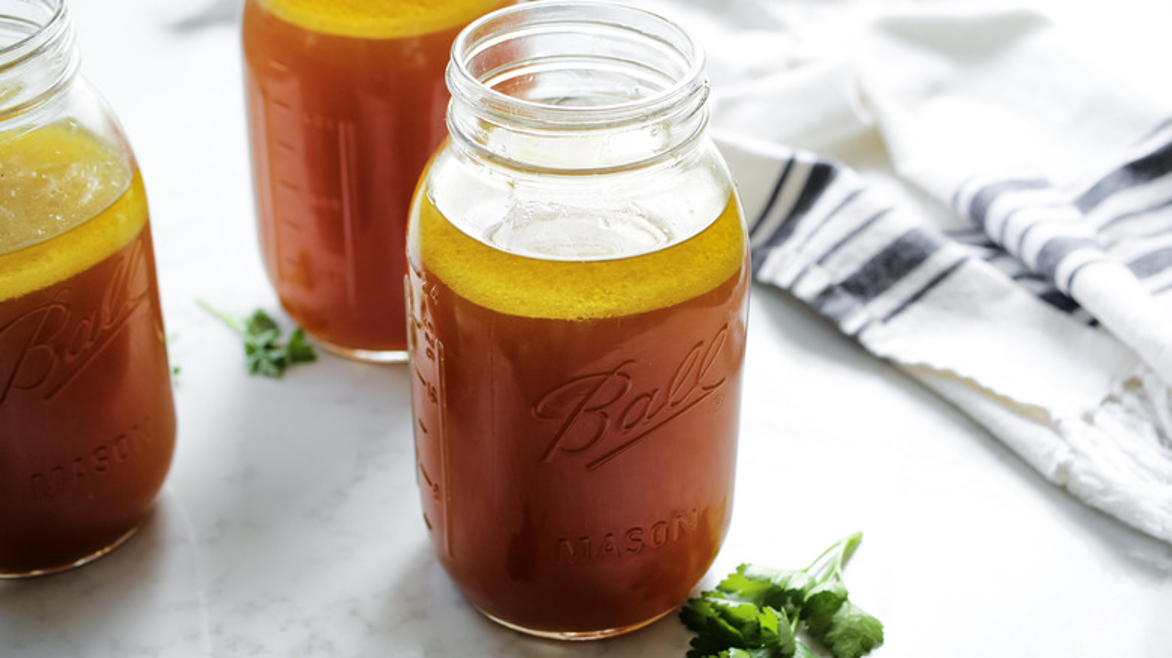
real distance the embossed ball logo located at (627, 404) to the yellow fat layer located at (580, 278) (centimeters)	4.1
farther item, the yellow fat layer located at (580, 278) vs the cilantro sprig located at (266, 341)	cilantro sprig
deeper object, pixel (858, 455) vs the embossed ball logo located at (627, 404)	pixel (858, 455)
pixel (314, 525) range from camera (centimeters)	69.3
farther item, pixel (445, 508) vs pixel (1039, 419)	pixel (1039, 419)
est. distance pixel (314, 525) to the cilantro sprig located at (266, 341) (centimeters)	10.3
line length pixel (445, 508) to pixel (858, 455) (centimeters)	17.2
